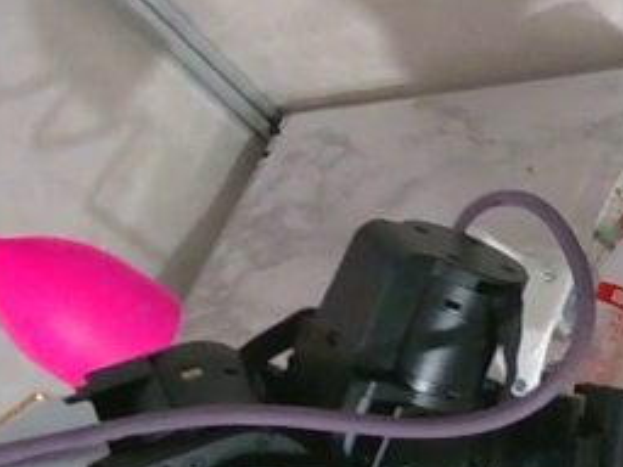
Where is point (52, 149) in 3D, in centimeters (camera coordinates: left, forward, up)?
(22.5, 90.2, 7.4)

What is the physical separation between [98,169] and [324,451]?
2.068ft

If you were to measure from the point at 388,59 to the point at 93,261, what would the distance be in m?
0.378

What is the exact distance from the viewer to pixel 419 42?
0.823 meters

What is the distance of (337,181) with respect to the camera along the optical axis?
860 mm

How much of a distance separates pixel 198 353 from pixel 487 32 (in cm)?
48.0

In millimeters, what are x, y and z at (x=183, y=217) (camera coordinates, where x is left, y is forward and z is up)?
(123, 993, 15)

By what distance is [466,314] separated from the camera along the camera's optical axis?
35.5 centimetres

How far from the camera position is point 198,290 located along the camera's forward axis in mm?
902

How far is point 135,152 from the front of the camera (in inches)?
37.72

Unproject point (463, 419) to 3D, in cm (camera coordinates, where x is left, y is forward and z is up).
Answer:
(-5.7, 35.7, -7.0)

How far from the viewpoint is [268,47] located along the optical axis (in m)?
0.940

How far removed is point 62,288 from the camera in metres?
0.575

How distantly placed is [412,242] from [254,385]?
0.082 meters

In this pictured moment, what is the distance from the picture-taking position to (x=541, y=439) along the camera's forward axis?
0.433 meters

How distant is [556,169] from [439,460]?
1.163ft

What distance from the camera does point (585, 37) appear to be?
0.724 m
